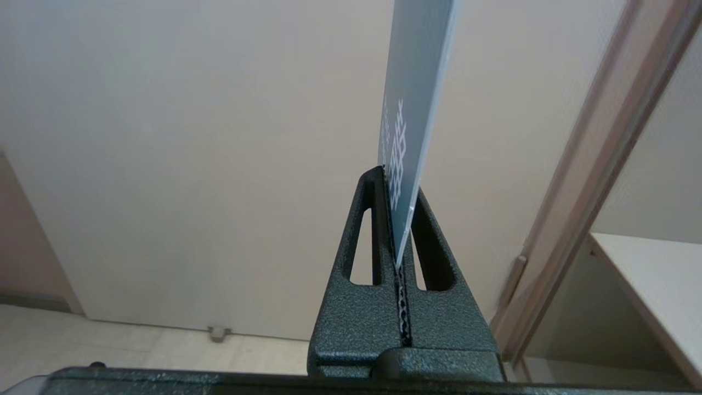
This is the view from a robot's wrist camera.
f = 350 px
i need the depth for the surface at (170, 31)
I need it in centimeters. Looks like 47.5 centimeters.
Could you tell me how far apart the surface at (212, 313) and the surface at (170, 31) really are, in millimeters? About 569 millimeters apart.
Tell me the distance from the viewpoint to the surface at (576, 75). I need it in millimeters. Around 474 millimeters.
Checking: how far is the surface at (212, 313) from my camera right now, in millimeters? Approximately 780 millimeters.
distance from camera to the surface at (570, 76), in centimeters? 47.4 centimeters or so.
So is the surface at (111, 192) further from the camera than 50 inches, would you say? Nope.
